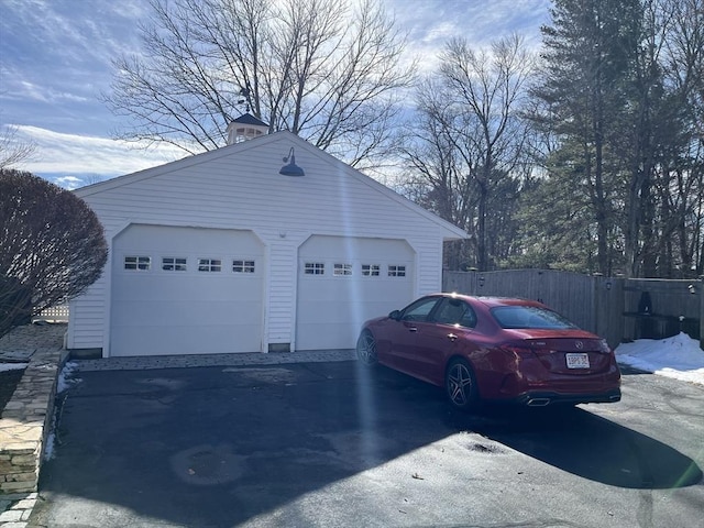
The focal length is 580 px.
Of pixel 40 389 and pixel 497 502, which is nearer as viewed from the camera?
pixel 497 502

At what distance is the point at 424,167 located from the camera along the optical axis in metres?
35.2

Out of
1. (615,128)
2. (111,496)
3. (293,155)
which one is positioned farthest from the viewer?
(615,128)

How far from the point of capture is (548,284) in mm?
14000

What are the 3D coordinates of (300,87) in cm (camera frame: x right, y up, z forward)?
(-231, 797, 2617)

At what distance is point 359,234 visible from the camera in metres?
11.8

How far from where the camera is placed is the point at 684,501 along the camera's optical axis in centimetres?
438

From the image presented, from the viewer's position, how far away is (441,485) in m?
4.59

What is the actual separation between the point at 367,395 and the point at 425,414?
3.64ft

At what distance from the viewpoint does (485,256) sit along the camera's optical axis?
111 feet

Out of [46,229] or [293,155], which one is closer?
[46,229]

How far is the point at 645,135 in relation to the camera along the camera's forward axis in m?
19.5

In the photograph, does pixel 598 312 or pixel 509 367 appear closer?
pixel 509 367

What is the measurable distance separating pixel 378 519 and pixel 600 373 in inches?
139

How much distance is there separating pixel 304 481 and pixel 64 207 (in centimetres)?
416

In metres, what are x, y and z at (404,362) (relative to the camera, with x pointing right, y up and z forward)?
(0.74, -1.40, 8.23)

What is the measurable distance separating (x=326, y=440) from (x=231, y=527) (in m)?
1.96

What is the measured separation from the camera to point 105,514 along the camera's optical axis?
3959 mm

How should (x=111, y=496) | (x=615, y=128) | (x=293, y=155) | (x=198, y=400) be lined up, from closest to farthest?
(x=111, y=496) → (x=198, y=400) → (x=293, y=155) → (x=615, y=128)

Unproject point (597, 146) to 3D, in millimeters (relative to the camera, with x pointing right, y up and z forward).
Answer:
(8900, 4241, 20984)

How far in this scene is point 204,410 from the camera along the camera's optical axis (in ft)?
21.8

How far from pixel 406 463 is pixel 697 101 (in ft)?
61.5

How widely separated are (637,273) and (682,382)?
480 inches
